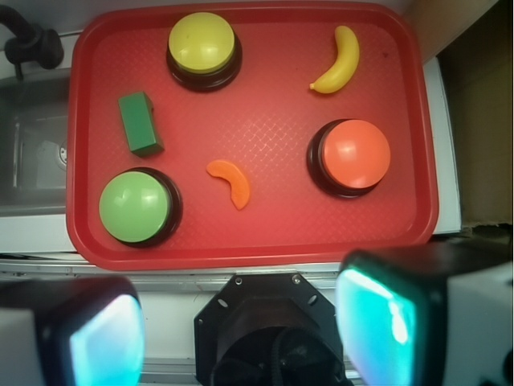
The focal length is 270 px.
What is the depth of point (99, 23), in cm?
29.6
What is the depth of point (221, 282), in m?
0.286
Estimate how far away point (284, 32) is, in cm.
31.0
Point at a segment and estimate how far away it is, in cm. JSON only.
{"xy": [231, 182], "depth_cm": 28.9}
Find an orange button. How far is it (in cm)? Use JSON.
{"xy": [352, 156], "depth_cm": 26.4}
